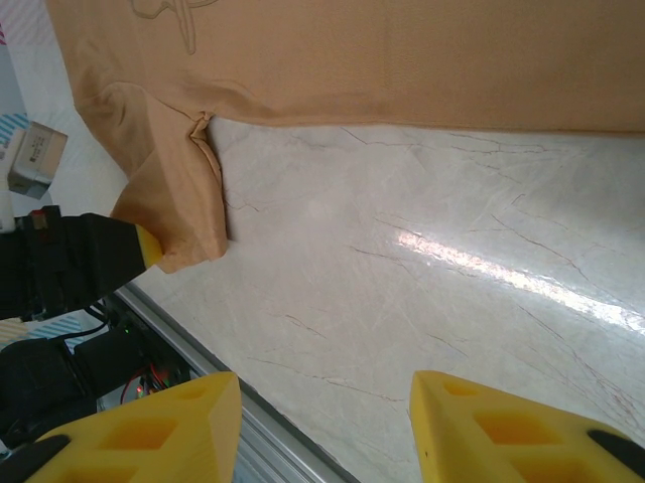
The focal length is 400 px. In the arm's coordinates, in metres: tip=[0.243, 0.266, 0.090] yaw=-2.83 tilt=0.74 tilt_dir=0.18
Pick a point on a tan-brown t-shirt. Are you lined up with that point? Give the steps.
Tan-brown t-shirt: pixel (155, 65)
Where the gripper would land if lowered straight down: (468, 276)
Error right in the picture ≈ -0.214 m
Error up in the picture ≈ 0.083 m
Picture right, in the arm's axes = (cos(yaw), sin(yaw)) = (cos(-2.83), sin(-2.83)) = (-0.952, -0.307)
Picture up, in the arm's axes = (-sin(yaw), cos(yaw)) = (0.307, -0.952)
Move = error right * picture right + error up * picture up = -0.214 * (-0.952, -0.307) + 0.083 * (0.307, -0.952) = (0.229, -0.013) m
Target = tip + move = (0.243, 0.266) + (0.229, -0.013) = (0.472, 0.253) m
Distance to move = sqrt(0.229^2 + (-0.013)^2) = 0.229 m
Lined up (within 0.02 m)? 0.229 >= 0.02, so no
